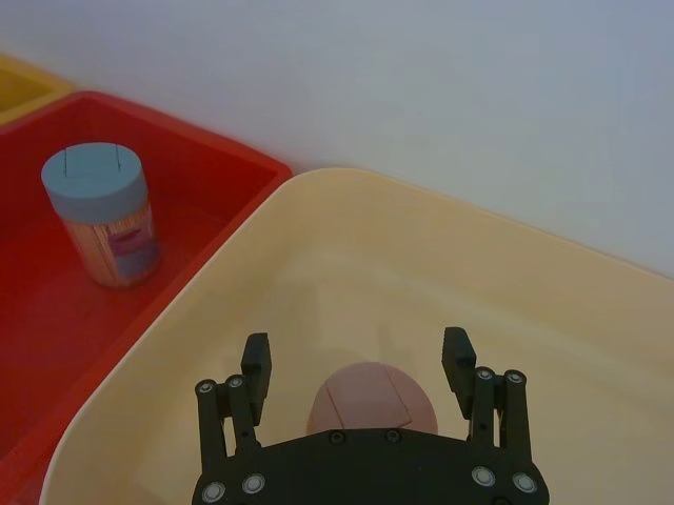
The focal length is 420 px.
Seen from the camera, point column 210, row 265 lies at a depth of 19.4 cm.
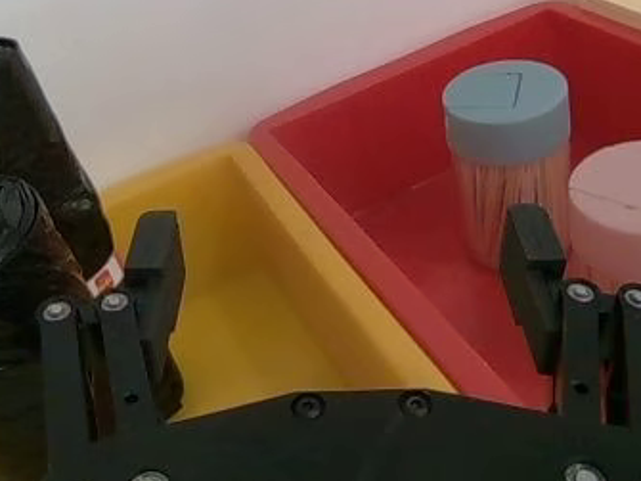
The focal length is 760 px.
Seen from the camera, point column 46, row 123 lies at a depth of 24.3 cm.
